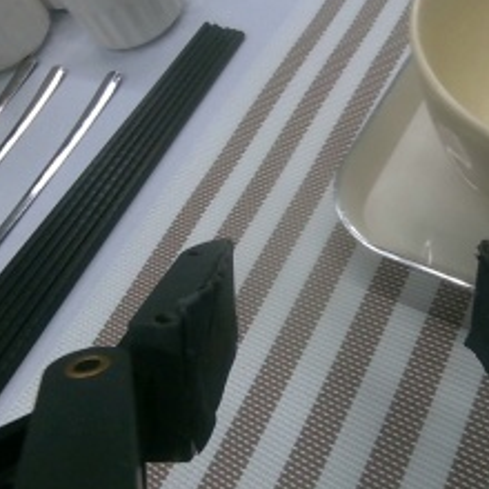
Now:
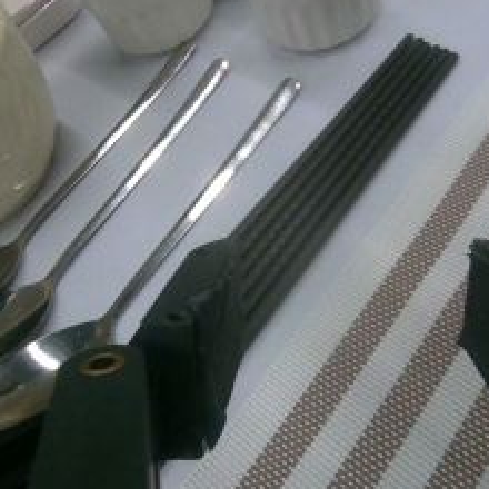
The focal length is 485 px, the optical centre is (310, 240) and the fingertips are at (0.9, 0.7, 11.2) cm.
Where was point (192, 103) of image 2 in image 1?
[34, 105]
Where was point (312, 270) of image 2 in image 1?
[127, 213]
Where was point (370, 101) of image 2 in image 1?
[174, 78]
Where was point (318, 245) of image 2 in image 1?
[132, 193]
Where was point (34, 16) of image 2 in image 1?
out of view
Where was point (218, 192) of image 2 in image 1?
[56, 169]
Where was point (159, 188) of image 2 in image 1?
[8, 175]
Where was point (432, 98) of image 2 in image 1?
[223, 69]
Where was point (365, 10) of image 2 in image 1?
[166, 7]
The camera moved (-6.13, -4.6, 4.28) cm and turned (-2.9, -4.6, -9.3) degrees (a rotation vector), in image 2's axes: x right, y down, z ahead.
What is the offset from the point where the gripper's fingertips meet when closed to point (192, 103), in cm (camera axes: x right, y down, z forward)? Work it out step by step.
Same point in image 1: (34, 105)
Lens distortion: small
Corrected for the turn = (34, 105) rotated by (2.9, 4.6, 9.3) degrees = (105, 45)
Shift in x = 105 − 192 = -87 px
Pixels from centre = 105 − 310 = -205 px
Depth = (focal length × move right − pixels from centre × move ahead) / shift = (485 × (-6.13) − (-205) × 4.28) / (-87) = (-2973.05 − (-877.4)) / (-87) = -2095.65 / (-87) = 24.1 cm
Right of the camera = (x − centre x) × depth / focal length = (192 − 310) × 24.1 / 485 = -5.9 cm
Down from the camera = (y − centre y) × depth / focal length = (103 − 240) × 24.1 / 485 = -6.8 cm
From the fingertips = (right, down, depth) − fingertips = (-5.9, -6.8, 24.1) − (0.9, 0.7, 11.2) = (-6.8, -7.5, 12.9) cm
Is that point where the fingertips would close? no
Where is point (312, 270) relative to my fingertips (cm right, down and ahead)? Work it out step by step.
Same point in image 1: (127, 213)
Lens distortion: small
Corrected for the turn = (127, 213) rotated by (2.9, 4.6, 9.3) degrees = (178, 164)
Shift in x = 178 − 312 = -134 px
Pixels from centre = 178 − 310 = -132 px
Depth = (focal length × move right − pixels from centre × move ahead) / shift = (485 × (-6.13) − (-132) × 4.28) / (-134) = (-2973.05 − (-564.96)) / (-134) = -2408.09 / (-134) = 18.0 cm
Right of the camera = (x − centre x) × depth / focal length = (312 − 310) × 18.0 / 485 = 0.1 cm
Down from the camera = (y − centre y) × depth / focal length = (270 − 240) × 18.0 / 485 = 1.1 cm
From the fingertips = (right, down, depth) − fingertips = (0.1, 1.1, 18.0) − (0.9, 0.7, 11.2) = (-0.8, 0.4, 6.8) cm
Is that point where the fingertips would close? no
